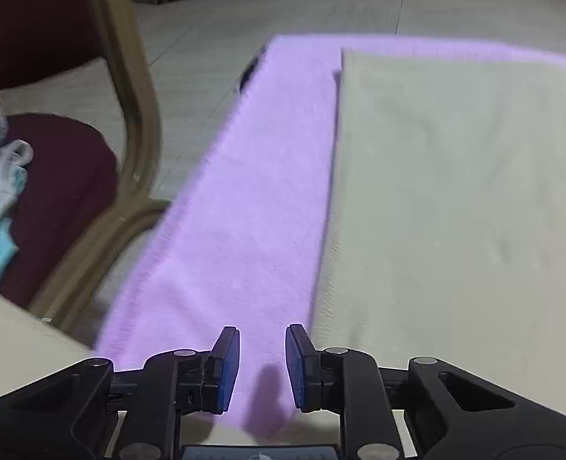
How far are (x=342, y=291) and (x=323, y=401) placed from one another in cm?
11.5

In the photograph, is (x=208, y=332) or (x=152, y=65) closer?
(x=208, y=332)

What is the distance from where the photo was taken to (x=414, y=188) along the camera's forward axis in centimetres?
25.4

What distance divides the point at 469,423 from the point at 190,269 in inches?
7.99

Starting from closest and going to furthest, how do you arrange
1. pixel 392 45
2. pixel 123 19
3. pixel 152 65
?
pixel 123 19 < pixel 392 45 < pixel 152 65

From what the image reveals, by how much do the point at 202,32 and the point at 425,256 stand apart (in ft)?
5.59

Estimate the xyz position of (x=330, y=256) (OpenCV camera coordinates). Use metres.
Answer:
(0.027, 0.015, 0.231)

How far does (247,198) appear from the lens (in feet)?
0.91

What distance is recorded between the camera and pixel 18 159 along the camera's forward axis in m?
0.25

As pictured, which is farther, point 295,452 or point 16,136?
point 16,136

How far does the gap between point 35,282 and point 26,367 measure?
10.6cm

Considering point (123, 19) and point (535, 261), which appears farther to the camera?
point (123, 19)

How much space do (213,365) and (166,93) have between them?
1.31m

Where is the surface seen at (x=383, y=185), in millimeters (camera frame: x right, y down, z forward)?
(66, -29, 260)

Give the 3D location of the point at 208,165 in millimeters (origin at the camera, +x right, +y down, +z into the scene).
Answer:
(-57, -50, 309)

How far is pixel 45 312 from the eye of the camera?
0.729 ft

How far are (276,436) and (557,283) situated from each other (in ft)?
0.56

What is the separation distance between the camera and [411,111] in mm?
308

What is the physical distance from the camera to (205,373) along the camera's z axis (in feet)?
0.34

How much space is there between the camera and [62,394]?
0.253 feet

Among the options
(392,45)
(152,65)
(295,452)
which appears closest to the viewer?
(295,452)

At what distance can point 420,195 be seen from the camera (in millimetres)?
248

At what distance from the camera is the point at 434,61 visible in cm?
35.8
